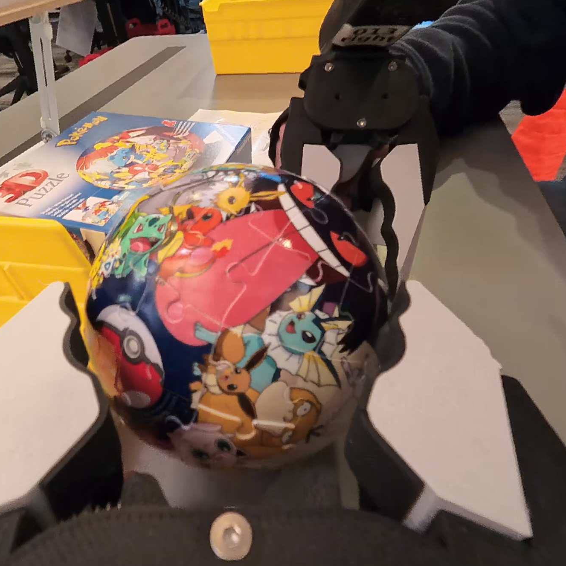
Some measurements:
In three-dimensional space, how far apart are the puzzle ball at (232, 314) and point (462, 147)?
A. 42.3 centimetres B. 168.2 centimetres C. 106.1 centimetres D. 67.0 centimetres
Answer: A. 42.3 centimetres
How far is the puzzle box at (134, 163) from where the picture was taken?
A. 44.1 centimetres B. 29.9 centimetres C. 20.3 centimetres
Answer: B. 29.9 centimetres
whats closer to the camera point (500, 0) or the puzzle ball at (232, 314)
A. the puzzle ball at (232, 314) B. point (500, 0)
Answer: A. the puzzle ball at (232, 314)
